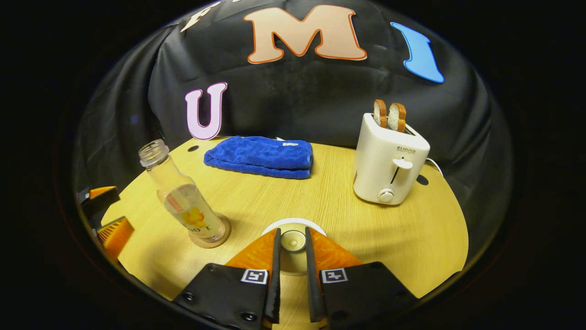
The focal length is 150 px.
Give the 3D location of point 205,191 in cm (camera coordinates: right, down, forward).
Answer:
(-23.5, 6.9, 33.5)

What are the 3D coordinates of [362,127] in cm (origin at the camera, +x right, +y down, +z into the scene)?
(17.2, -11.8, 32.7)

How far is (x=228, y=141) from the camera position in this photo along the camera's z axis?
481 mm

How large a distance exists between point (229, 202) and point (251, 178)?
10.1 cm

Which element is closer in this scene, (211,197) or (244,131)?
(211,197)

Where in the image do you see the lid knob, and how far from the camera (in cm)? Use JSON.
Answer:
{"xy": [293, 240], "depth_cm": 12.7}

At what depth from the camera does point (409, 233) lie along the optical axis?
0.644ft

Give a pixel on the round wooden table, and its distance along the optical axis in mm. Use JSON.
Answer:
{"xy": [389, 239], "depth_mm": 199}

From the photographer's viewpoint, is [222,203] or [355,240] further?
[222,203]

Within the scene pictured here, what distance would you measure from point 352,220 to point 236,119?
1.904ft

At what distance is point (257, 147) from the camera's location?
45.8 cm

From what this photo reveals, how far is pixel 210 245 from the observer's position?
20.5 cm

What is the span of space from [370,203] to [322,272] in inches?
10.39

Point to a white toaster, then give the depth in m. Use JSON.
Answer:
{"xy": [389, 160], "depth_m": 0.211}

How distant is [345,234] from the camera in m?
0.23

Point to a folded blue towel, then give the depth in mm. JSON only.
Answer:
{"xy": [261, 158], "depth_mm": 391}

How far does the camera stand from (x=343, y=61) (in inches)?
12.15

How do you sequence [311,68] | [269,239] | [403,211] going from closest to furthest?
1. [269,239]
2. [403,211]
3. [311,68]

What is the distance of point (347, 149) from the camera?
493 mm

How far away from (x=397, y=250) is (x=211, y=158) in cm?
56.1

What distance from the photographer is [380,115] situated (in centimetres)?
25.2
